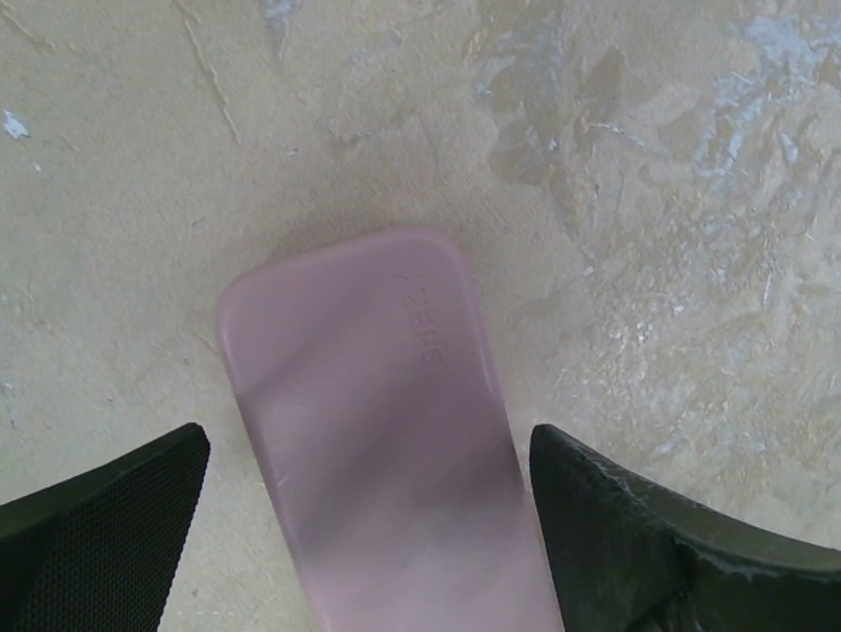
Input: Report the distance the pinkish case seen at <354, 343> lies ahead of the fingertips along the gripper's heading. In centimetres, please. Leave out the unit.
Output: 1.3
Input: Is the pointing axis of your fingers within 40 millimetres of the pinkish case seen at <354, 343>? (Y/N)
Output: Y.
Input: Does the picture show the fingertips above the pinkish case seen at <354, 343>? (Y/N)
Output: N.
